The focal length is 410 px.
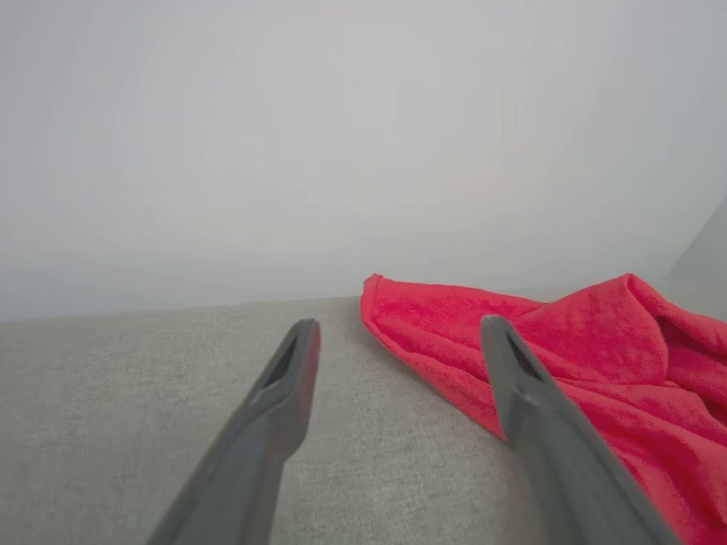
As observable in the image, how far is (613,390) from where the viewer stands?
0.29m

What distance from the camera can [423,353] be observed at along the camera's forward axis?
299 millimetres

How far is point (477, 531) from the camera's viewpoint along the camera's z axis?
0.672 feet

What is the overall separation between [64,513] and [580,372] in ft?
1.10

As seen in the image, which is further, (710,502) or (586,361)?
(586,361)

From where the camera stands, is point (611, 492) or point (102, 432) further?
point (102, 432)

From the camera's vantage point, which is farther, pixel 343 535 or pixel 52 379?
pixel 52 379

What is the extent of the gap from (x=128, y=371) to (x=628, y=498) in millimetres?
288

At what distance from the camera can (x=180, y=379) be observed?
269mm

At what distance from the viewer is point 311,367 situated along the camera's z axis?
0.10 m

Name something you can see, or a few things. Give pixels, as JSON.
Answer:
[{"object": "plain pale wall", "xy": [288, 108]}]

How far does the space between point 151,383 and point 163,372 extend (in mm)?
10

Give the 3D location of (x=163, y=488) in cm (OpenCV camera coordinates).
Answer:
(-10.0, 10.8, 21.2)

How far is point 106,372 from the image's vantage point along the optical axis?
269mm

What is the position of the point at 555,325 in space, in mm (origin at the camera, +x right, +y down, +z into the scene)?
(168, 47, 343)

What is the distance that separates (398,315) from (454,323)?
49 millimetres

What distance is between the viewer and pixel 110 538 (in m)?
0.19

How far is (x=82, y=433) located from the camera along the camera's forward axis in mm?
233
